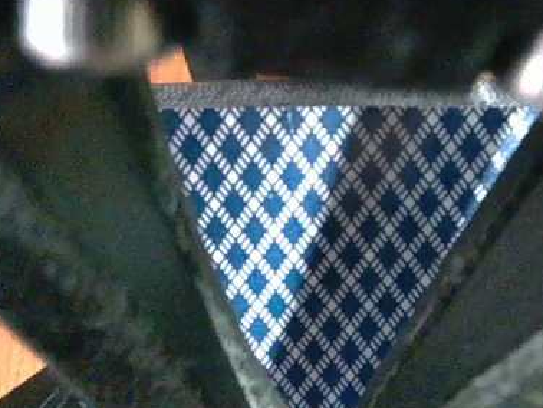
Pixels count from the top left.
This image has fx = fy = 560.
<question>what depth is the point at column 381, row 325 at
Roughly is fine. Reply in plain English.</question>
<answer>The point at column 381, row 325 appears at a camera distance of 8 cm.</answer>
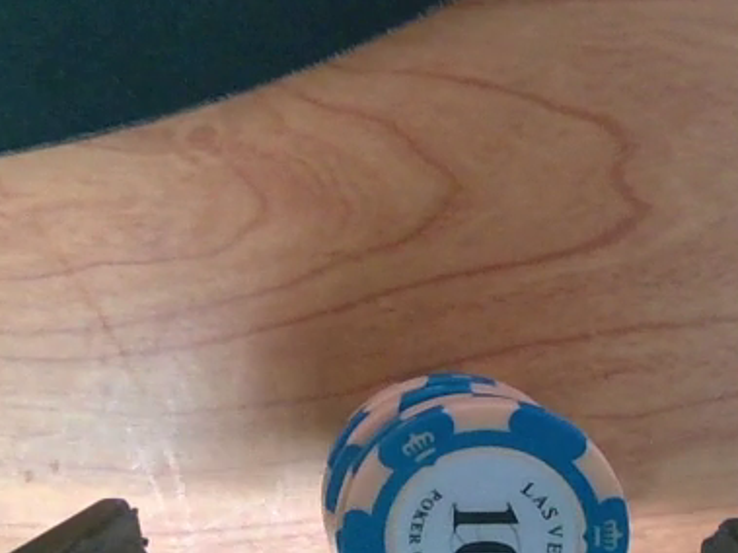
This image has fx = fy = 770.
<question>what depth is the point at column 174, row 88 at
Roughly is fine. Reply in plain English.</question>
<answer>The point at column 174, row 88 appears at a camera distance of 12 cm.</answer>
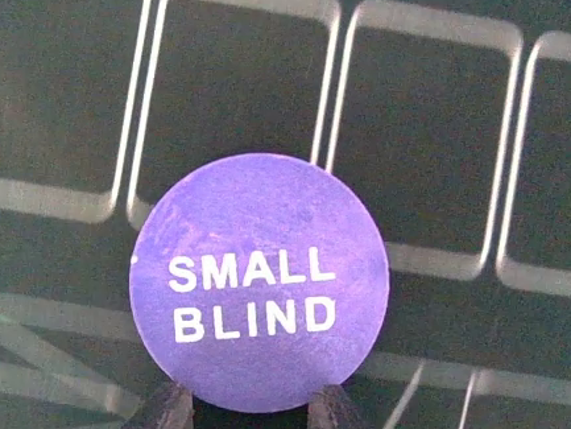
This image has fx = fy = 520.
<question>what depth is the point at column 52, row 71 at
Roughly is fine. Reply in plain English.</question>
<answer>The point at column 52, row 71 appears at a camera distance of 9 cm.</answer>
